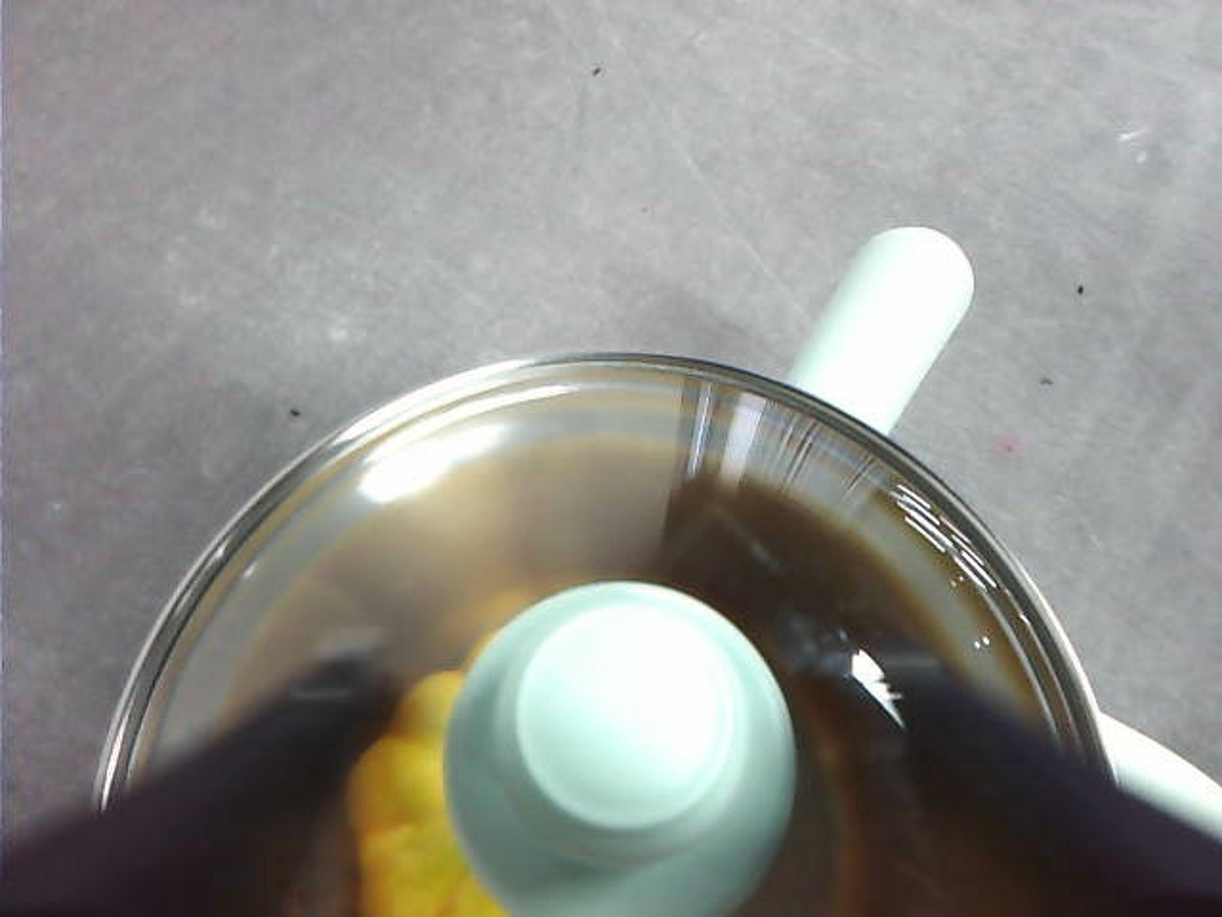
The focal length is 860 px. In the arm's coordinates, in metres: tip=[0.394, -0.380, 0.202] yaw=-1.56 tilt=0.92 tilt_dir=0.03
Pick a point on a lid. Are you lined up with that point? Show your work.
Lid: at (783, 543)
Where the gripper would land, going straight down: (632, 667)
Offset right in the picture: about 0.027 m
Offset up in the picture: about 0.030 m
Picture right, in the arm's axes = (cos(yaw), sin(yaw)) = (cos(-1.56), sin(-1.56)) = (0.011, -1.000)
Picture up, in the arm's axes = (-sin(yaw), cos(yaw)) = (1.000, 0.011)
Move = offset right * picture right + offset up * picture up = 0.027 * (0.011, -1.000) + 0.030 * (1.000, 0.011) = (0.030, -0.027) m
Target = tip + move = (0.394, -0.380) + (0.030, -0.027) = (0.424, -0.407) m
Length of the move = sqrt(0.030^2 + (-0.027)^2) = 0.040 m
Lined up (within 0.02 m)? 0.040 >= 0.02, so no
